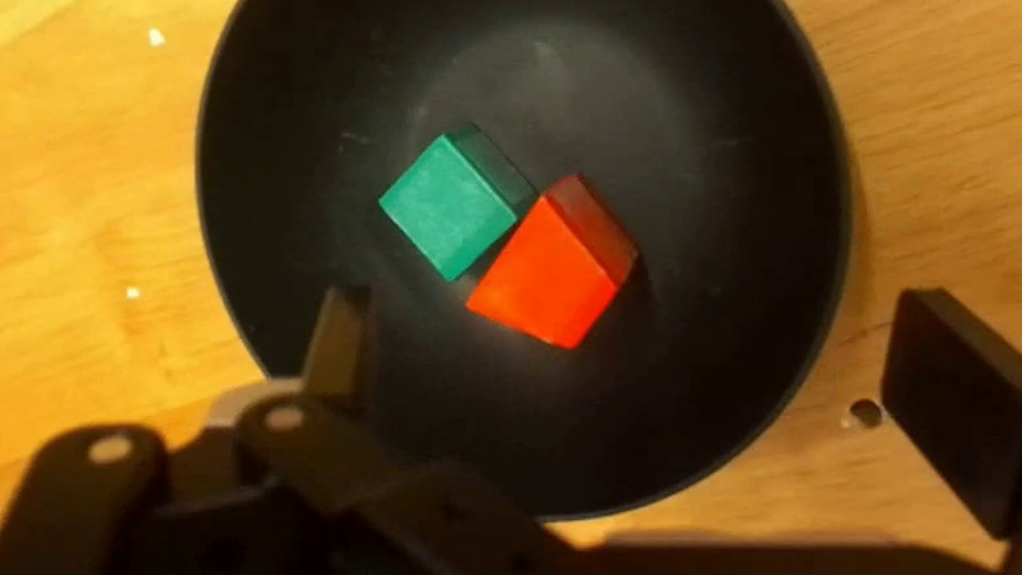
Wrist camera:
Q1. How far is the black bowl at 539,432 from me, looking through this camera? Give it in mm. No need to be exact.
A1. 281 millimetres

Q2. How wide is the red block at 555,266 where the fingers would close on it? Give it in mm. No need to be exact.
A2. 33 millimetres

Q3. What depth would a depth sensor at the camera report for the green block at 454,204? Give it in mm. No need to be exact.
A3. 272 millimetres

